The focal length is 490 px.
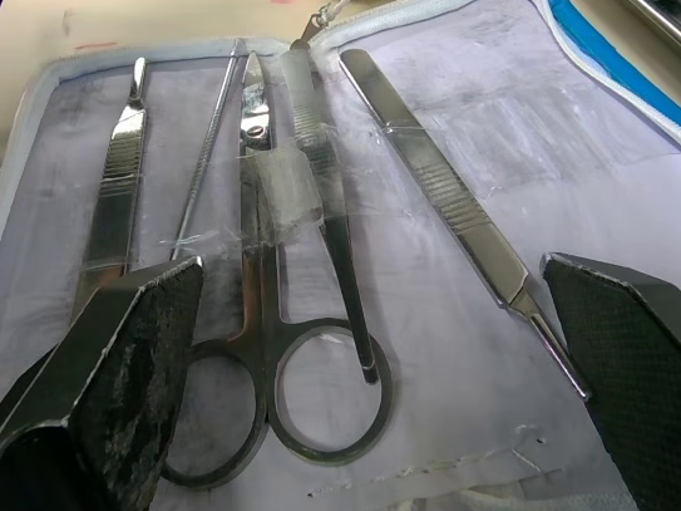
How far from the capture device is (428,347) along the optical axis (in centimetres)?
9.8

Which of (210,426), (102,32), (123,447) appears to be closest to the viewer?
(123,447)

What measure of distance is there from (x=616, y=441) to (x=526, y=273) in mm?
36

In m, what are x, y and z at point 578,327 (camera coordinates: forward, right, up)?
(0.086, 0.041, -0.012)

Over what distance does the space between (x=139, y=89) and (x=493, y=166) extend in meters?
0.104

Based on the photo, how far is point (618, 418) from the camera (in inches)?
3.00

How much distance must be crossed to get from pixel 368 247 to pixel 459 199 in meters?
0.026

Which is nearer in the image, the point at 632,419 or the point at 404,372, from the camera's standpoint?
the point at 632,419

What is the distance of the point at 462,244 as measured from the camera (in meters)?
0.109

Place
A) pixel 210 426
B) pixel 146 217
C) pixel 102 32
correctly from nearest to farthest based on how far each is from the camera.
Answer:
pixel 210 426
pixel 146 217
pixel 102 32

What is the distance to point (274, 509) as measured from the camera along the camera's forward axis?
0.083 metres

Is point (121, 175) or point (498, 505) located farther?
point (121, 175)

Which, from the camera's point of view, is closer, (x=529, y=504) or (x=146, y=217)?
(x=529, y=504)

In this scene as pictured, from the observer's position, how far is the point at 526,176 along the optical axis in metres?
0.118

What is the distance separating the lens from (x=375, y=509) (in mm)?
82

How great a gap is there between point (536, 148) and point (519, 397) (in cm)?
6.3

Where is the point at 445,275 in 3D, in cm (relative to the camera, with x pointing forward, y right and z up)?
(10.6, 2.2, -0.4)

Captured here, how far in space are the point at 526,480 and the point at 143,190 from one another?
105 mm

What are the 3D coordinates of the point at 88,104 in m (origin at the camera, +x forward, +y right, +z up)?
(0.143, -0.075, 0.045)

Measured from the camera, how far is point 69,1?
20.4cm

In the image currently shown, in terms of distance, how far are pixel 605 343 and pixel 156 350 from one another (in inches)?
2.76

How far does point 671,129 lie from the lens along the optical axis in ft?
0.395

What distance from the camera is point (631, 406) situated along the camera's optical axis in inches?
2.91
